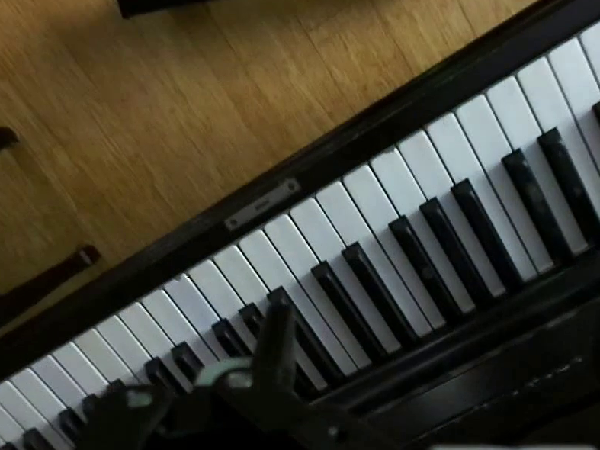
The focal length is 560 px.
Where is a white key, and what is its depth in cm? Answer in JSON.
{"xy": [501, 200], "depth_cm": 41.6}
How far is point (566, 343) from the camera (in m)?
0.413
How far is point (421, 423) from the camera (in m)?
0.432
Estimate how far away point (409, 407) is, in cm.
43.3
